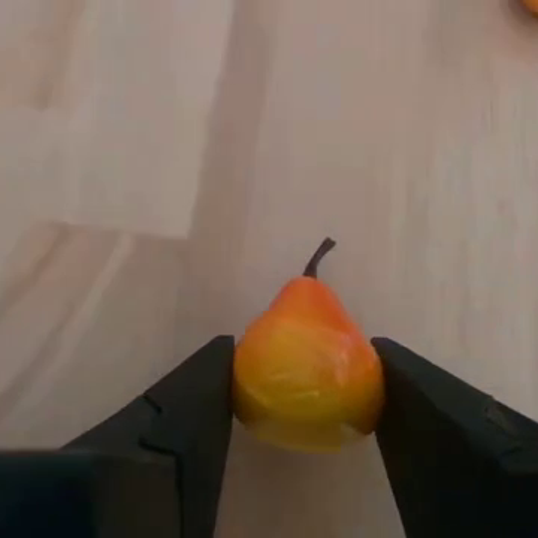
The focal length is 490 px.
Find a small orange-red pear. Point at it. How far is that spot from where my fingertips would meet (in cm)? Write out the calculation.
Where the fingertips would meet: pixel (312, 355), depth ≈ 10.9 cm
Small orange-red pear: pixel (307, 366), depth ≈ 9.1 cm
Ahead = object depth - fingertip depth = 9.1 - 10.9 = -1.8 cm
Right of the fingertips ≈ -0.3 cm
Down from the fingertips ≈ -0.1 cm
Straight-line distance = √(ahead² + right² + down²) = √((-1.8)² + (-0.3)² + (-0.1)²) = 1.8 cm
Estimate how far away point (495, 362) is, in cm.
12.4
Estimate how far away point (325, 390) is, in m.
0.09
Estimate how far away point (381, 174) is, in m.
0.14
